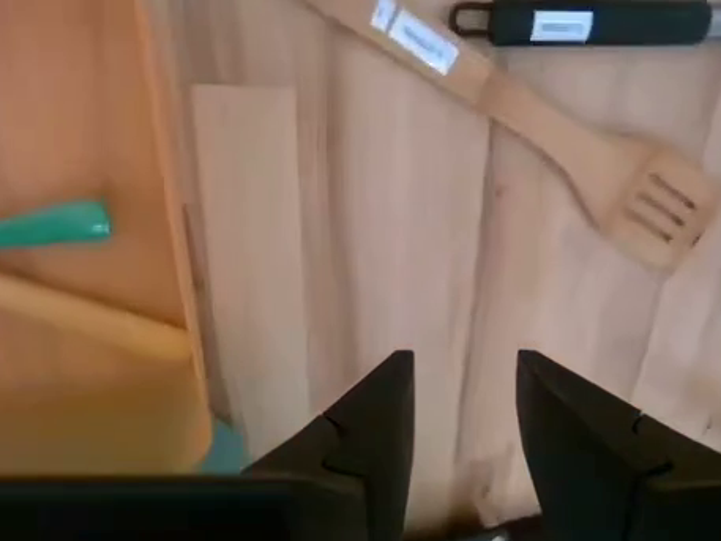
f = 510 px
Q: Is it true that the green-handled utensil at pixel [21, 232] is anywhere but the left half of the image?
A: no
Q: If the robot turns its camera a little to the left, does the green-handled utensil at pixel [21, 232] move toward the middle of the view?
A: yes
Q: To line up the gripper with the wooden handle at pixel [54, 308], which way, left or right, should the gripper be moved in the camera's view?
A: left
